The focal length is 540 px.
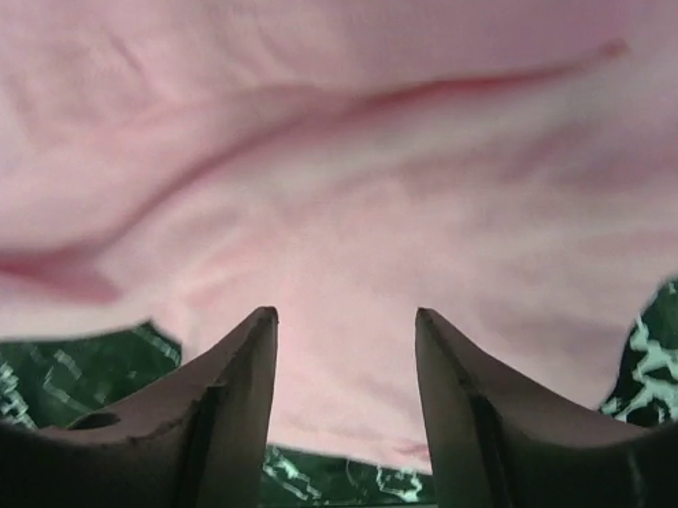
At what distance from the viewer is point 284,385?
0.815 ft

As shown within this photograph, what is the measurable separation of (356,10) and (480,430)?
0.347 ft

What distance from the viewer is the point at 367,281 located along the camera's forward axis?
202 millimetres

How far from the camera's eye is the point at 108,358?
25.9 cm

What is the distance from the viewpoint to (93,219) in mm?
203

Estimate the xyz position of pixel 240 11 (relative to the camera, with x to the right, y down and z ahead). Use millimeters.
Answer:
(-27, -66, 145)

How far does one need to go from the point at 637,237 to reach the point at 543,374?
0.243 ft

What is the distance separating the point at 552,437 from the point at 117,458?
0.155ft

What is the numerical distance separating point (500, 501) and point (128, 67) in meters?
0.153

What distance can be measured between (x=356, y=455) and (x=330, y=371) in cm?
6.4

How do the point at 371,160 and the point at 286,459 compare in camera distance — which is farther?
the point at 286,459

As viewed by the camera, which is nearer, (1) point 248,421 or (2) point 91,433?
(2) point 91,433

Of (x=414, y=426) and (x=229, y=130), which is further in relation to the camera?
(x=414, y=426)

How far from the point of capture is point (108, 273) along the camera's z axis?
0.712 ft

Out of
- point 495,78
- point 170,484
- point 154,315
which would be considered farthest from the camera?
point 154,315

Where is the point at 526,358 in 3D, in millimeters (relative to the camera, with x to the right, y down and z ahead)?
(76, 42, 215)

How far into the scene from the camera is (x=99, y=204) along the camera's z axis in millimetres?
198

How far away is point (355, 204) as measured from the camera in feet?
0.595

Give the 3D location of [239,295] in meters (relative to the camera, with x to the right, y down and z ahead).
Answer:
(-0.040, 0.016, 0.217)

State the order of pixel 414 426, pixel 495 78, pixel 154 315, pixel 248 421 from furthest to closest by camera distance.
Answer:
pixel 414 426 → pixel 154 315 → pixel 495 78 → pixel 248 421

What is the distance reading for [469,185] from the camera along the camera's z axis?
0.555 ft

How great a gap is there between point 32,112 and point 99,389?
157 mm

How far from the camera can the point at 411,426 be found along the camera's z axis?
0.253 metres
